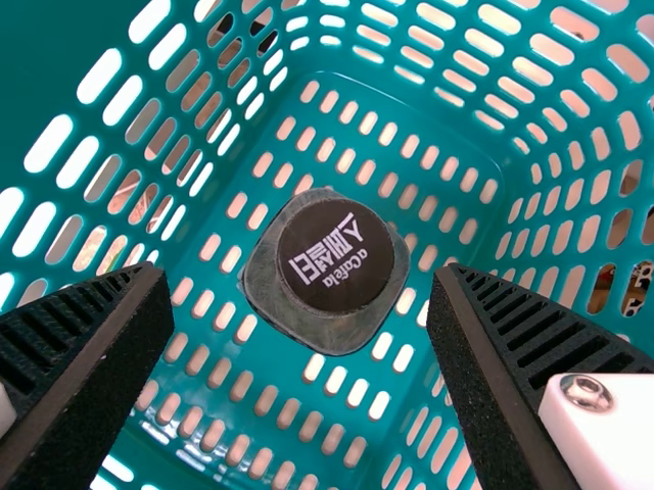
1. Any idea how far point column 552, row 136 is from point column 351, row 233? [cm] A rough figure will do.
20
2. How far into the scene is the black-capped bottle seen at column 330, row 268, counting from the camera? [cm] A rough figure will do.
13
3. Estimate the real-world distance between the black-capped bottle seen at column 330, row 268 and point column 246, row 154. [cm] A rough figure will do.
20
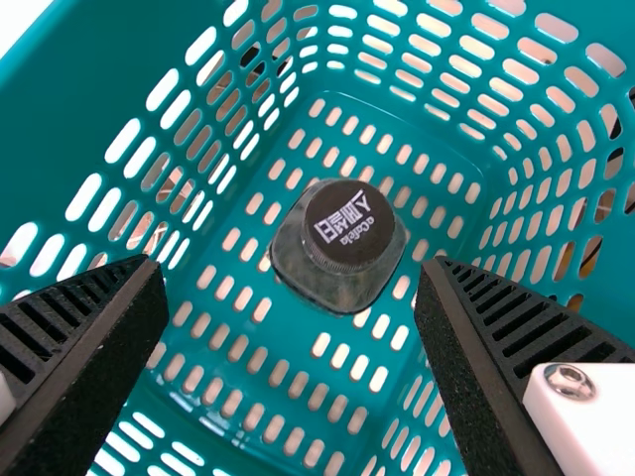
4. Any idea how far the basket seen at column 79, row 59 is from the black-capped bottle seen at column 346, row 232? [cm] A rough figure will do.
13
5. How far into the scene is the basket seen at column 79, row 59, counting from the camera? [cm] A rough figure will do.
15
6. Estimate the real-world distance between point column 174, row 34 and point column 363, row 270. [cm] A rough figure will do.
15
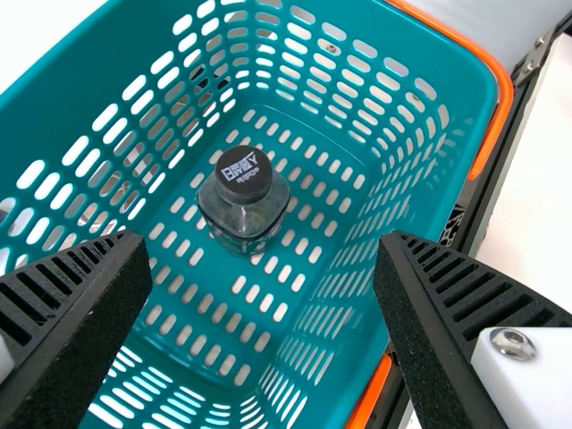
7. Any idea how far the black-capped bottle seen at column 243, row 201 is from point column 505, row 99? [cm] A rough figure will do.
19
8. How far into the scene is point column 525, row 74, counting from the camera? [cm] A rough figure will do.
37
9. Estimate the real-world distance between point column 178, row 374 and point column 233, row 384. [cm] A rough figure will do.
6
